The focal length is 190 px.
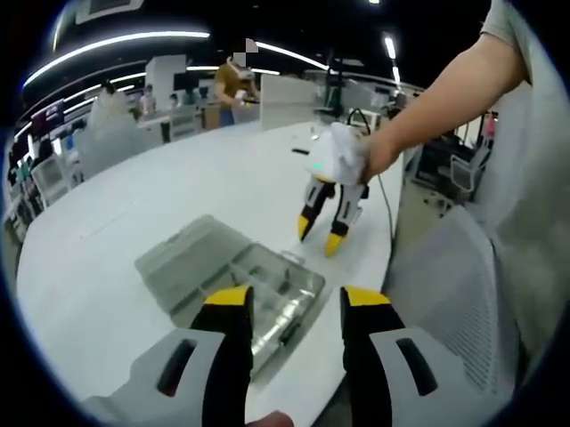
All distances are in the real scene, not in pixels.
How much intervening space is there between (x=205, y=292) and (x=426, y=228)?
201.2 cm

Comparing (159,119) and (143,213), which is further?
(159,119)

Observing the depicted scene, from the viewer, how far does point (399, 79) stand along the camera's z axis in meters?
3.460

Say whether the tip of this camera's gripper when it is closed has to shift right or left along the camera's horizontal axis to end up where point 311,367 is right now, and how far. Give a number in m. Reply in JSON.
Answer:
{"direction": "right", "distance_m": 0.024}

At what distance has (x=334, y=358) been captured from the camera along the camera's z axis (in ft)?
0.557

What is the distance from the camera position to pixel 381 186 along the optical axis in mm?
553

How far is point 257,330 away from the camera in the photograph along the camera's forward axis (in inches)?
7.75

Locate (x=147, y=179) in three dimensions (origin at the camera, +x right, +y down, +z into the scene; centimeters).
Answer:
(-51.3, -10.0, 51.7)

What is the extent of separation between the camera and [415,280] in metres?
0.227

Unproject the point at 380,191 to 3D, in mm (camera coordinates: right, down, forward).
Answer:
(267, -49, 534)

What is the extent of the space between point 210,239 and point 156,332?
0.178 metres

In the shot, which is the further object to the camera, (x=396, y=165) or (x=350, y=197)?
(x=396, y=165)

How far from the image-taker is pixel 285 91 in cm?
116.9

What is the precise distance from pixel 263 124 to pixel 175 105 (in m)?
2.969

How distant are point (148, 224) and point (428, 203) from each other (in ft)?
8.835

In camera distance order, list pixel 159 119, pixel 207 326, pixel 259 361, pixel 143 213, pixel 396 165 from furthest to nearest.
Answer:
1. pixel 159 119
2. pixel 396 165
3. pixel 143 213
4. pixel 259 361
5. pixel 207 326

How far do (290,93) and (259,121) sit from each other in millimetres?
375

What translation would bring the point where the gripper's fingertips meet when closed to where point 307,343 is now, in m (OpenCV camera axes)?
(0.020, 0.116, 0.064)

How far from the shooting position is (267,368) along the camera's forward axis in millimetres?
157

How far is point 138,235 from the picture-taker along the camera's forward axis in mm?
303

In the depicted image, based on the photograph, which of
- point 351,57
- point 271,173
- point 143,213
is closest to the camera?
point 143,213

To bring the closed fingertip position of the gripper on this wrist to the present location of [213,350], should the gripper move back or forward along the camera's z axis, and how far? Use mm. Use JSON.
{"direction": "back", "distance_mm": 74}

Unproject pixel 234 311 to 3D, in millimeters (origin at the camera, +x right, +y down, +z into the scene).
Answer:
(-29, 51, 80)

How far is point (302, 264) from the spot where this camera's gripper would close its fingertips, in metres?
0.179

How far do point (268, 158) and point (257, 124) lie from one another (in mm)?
802

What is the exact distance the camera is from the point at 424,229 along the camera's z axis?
156.6 cm

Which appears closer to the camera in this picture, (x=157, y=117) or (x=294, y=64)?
(x=157, y=117)
